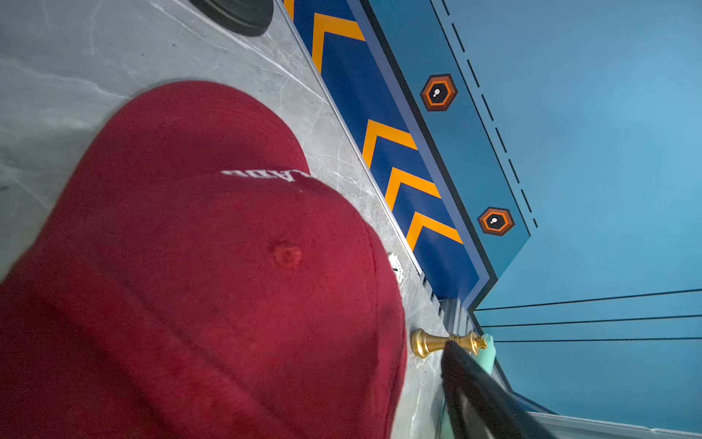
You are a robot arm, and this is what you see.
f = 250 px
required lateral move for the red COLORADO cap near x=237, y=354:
left
